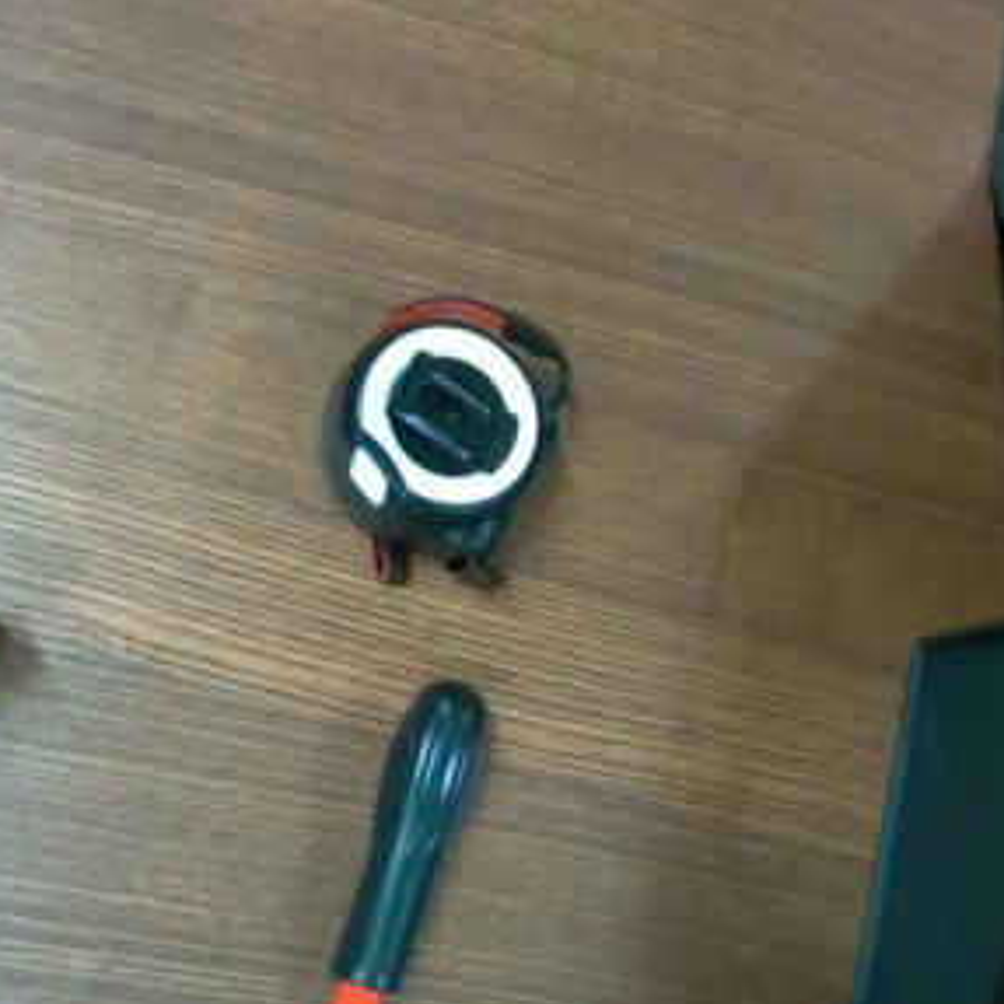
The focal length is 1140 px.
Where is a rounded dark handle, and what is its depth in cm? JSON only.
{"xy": [435, 760], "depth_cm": 27.8}
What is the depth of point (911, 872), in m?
0.311
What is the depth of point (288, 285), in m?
0.311
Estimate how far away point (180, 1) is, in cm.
31.9
